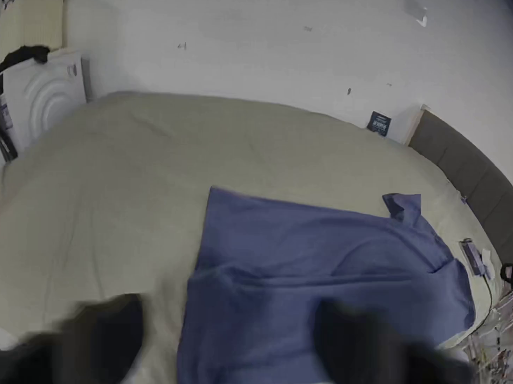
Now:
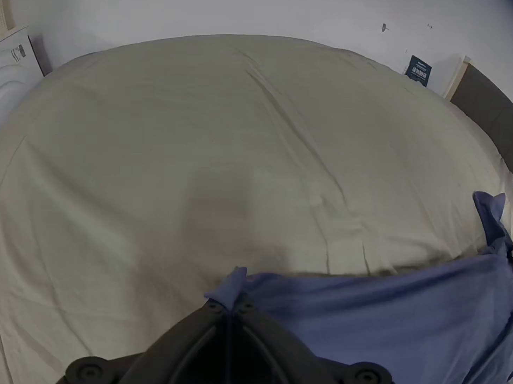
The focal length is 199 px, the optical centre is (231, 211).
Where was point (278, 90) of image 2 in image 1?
[260, 142]
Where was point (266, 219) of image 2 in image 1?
[250, 187]
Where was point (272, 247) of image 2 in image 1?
[252, 194]
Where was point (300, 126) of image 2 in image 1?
[268, 159]
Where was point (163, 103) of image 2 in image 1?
[203, 143]
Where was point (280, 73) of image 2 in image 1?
[263, 133]
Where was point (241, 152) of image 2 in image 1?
[241, 166]
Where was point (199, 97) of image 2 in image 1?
[221, 142]
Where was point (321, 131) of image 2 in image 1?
[277, 161]
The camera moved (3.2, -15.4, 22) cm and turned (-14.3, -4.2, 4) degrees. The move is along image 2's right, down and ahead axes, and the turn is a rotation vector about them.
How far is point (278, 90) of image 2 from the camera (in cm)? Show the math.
In image 1: (260, 142)
Lens distortion: too large to triangulate
Depth ≈ 25.2 cm
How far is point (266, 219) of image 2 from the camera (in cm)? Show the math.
In image 1: (250, 187)
Lens distortion: small
Corrected for the turn = (250, 187) rotated by (14.3, 4.2, -4) degrees = (263, 131)
Shift in y = 131 − 219 = -88 px
Pixels from centre = 131 − 211 = -80 px
Depth = (focal length × move down − pixels from centre × move ahead) / shift = (199 × (-15.4) − (-80) × 22) / (-88) = (-3064.6 − (-1760)) / (-88) = -1304.6 / (-88) = 14.8 cm
